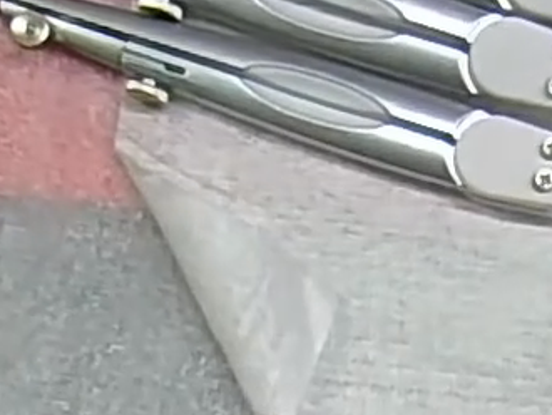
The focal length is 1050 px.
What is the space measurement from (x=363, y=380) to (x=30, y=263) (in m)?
0.062

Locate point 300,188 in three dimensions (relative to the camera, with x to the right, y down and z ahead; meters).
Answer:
(0.004, -0.003, 0.190)

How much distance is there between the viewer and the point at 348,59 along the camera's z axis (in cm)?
18.9

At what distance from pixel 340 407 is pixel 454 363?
21 millimetres

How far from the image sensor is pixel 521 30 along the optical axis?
0.184m

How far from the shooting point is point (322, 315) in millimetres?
178

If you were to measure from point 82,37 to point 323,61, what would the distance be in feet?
0.142

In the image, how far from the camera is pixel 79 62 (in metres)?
0.196

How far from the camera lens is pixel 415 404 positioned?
17.4cm

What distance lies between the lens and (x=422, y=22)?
18.8 centimetres

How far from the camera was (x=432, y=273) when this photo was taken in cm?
18.3

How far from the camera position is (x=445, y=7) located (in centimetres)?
18.7

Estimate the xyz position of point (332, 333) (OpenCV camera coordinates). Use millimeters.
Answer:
(9, 21, 176)

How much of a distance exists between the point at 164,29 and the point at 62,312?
0.176 feet

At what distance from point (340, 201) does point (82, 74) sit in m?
0.052

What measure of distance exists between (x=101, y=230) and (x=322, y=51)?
0.051 m

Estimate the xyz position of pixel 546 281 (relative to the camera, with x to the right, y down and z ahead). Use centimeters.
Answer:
(4.8, 1.3, 18.2)

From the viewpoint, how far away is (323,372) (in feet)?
0.571
